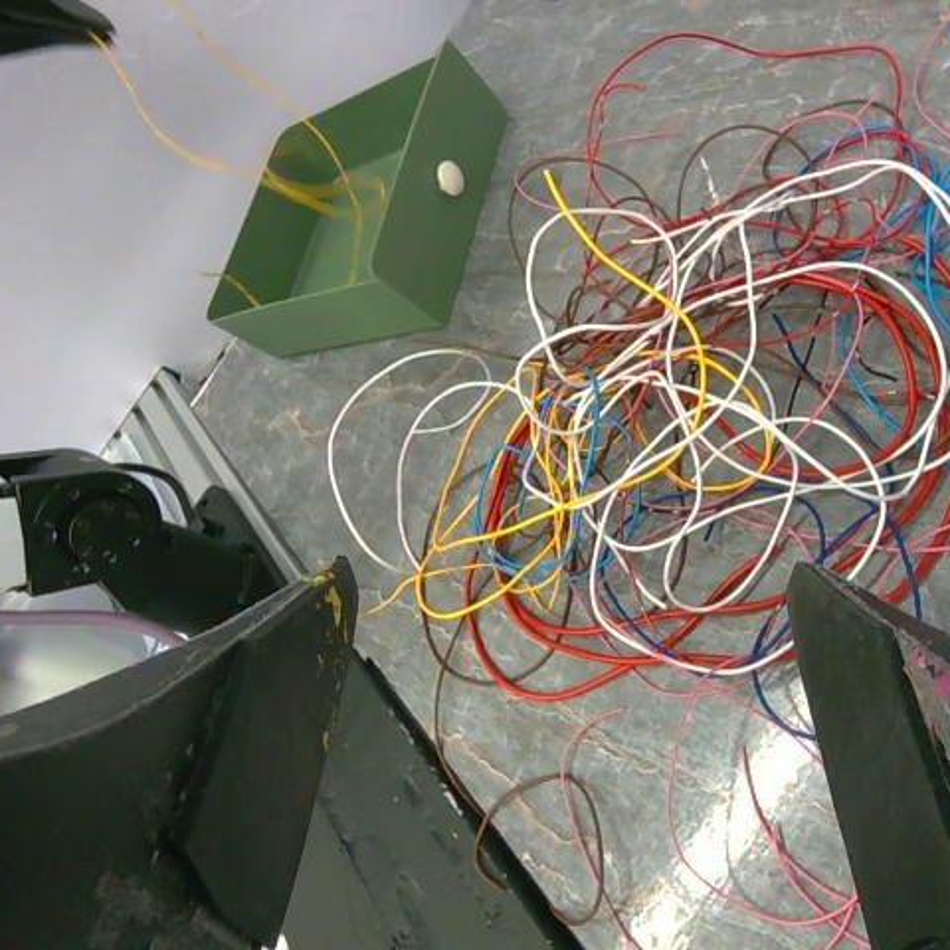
| tool tip to the green box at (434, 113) along axis | 16.3 in |
| L/R of the green box w.r.t. gripper | left |
